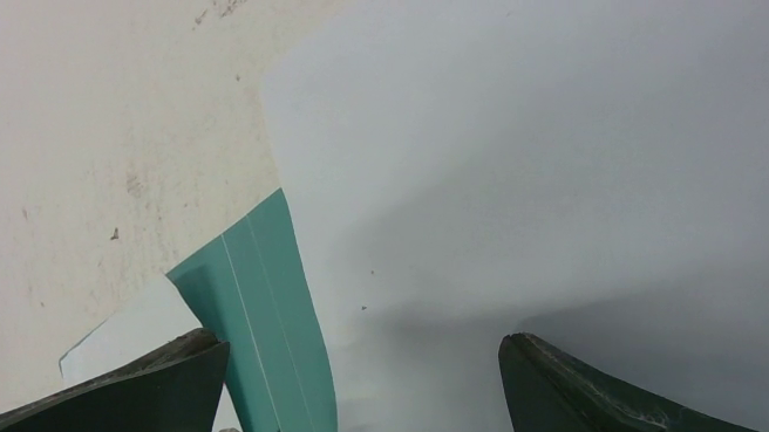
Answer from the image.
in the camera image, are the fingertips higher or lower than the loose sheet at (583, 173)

lower

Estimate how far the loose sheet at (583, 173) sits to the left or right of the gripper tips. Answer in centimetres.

right: 6.0 centimetres

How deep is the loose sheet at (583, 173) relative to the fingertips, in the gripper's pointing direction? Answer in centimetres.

2.7 centimetres

